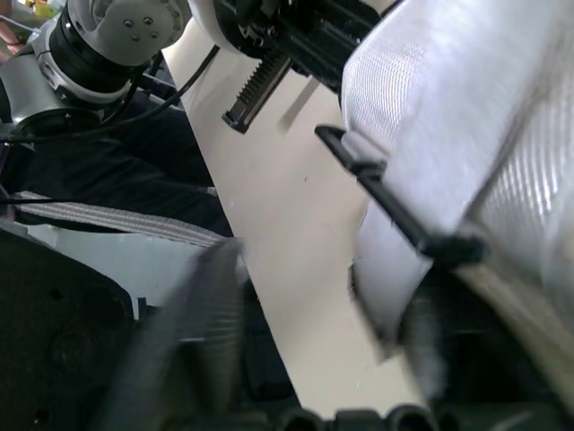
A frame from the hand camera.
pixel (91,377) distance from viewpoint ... 18.6 centimeters
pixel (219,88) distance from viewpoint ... 31.8 centimeters
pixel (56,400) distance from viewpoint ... 16.6 centimeters
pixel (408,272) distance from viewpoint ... 6.8 centimeters
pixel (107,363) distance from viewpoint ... 19.9 centimeters
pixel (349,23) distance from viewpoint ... 12.3 centimeters
